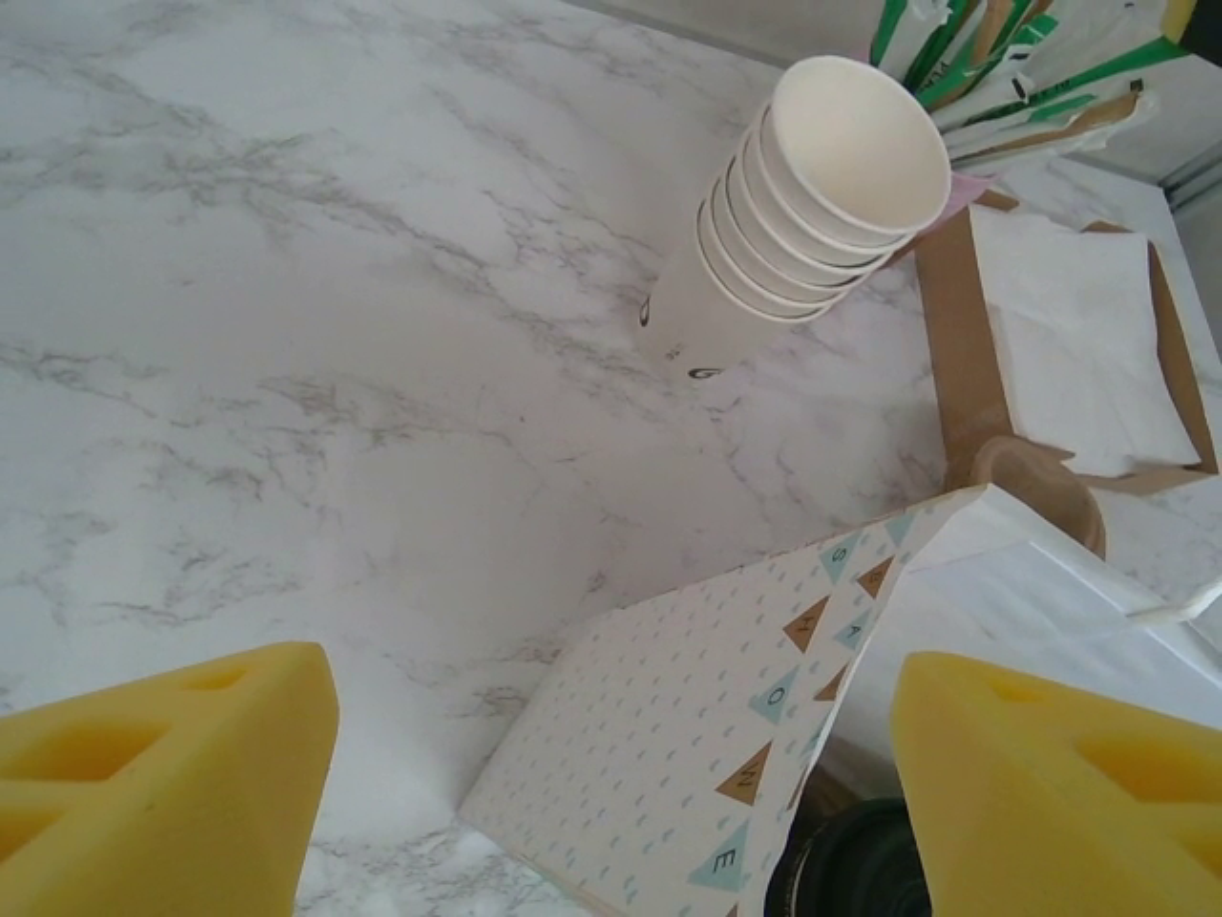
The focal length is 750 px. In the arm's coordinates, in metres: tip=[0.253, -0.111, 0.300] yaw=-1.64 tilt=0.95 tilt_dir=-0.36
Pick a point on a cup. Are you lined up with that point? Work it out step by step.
Cup: pixel (854, 151)
Spot straight below the gripper: (385, 733)
Error right in the image ≈ 0.155 m
Error up in the image ≈ 0.241 m
Image right, in the arm's axes = (cos(yaw), sin(yaw)) = (cos(-1.64), sin(-1.64)) = (-0.069, -0.998)
Image up, in the arm's axes = (-sin(yaw), cos(yaw)) = (0.998, -0.069)
Move = error right × image right + error up × image up = 0.155 × (-0.069, -0.998) + 0.241 × (0.998, -0.069) = (0.230, -0.171) m
New position = tip + move = (0.253, -0.111) + (0.230, -0.171) = (0.483, -0.282) m
Distance to move = √(0.230² + (-0.171)²) = 0.287 m
Lined up (within 0.02 m)? 0.287 ≥ 0.02, so no
